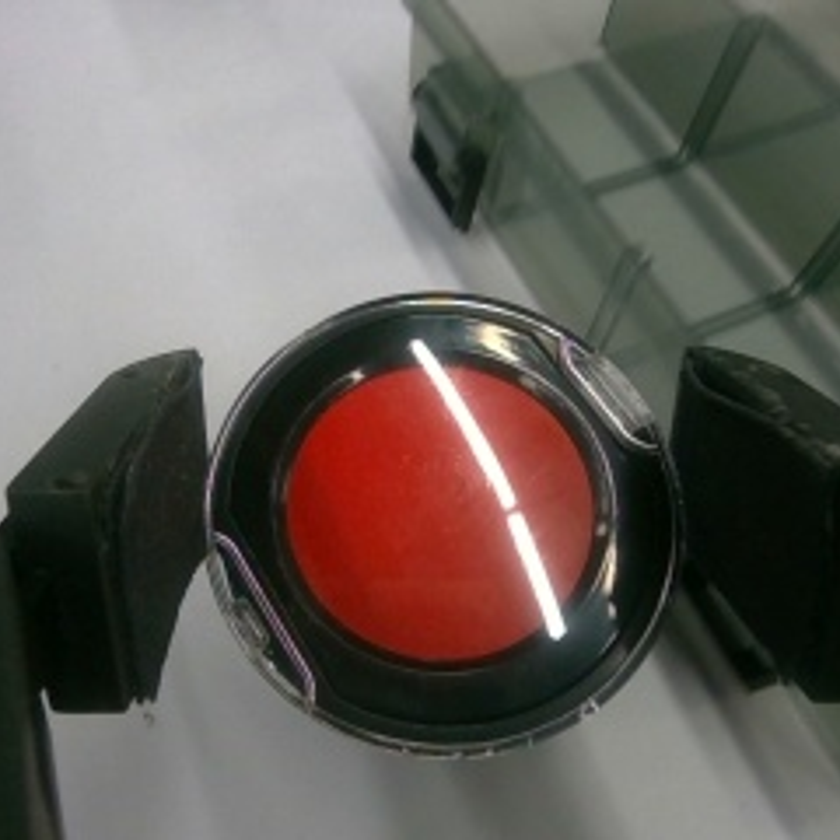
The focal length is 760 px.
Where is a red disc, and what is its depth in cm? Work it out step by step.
Location: (439, 481)
Edge pixels: (288, 512), (593, 512)
Span in pixels = 593 - 288 = 305 px
Real span ≈ 3.5 cm
Depth = focal length * real span / span in pixels = 760 * 3.5 / 305 = 8.7 cm
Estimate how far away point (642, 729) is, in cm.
13.6
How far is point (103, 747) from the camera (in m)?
0.13
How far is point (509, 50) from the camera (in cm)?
22.6
